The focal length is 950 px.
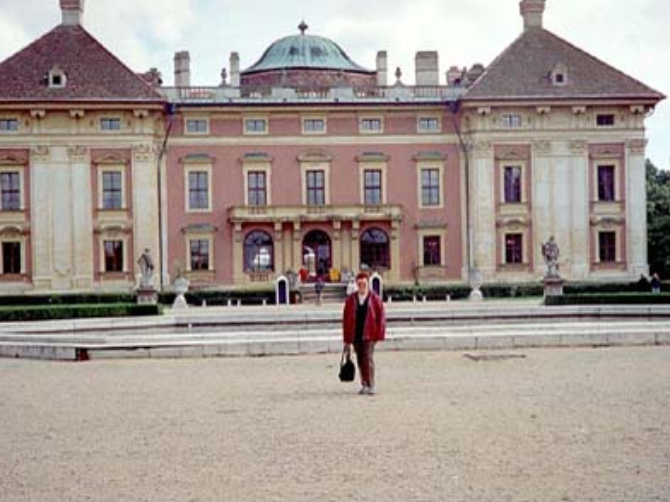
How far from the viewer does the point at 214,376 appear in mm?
13820

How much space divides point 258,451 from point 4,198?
3990 centimetres

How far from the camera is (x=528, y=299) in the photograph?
1478 inches

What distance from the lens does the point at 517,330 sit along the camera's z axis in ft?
62.3

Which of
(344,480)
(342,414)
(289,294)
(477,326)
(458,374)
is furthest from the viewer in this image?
(289,294)

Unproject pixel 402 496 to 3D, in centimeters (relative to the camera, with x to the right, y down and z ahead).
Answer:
(47, 170, 658)

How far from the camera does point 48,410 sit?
10.8m

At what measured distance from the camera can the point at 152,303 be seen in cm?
3285

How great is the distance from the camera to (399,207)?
4633 centimetres

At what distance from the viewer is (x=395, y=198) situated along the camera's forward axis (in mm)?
47045

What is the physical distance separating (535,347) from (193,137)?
31697mm

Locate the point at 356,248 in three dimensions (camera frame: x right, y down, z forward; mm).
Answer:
(1035, -125, 46246)

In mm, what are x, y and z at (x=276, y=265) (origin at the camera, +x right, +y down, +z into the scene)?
(-2853, 702, 45922)

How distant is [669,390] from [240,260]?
116 feet

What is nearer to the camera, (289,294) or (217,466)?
(217,466)

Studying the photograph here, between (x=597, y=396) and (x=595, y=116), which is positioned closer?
(x=597, y=396)

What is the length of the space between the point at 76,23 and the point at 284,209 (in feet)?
46.8

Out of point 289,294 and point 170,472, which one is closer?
point 170,472

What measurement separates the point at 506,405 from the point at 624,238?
125 feet

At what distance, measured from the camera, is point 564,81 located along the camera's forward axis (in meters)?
46.1

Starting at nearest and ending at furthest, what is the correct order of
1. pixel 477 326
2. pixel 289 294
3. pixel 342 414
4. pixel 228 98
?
pixel 342 414 < pixel 477 326 < pixel 289 294 < pixel 228 98

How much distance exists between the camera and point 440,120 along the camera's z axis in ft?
154

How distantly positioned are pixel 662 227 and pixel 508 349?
42063mm
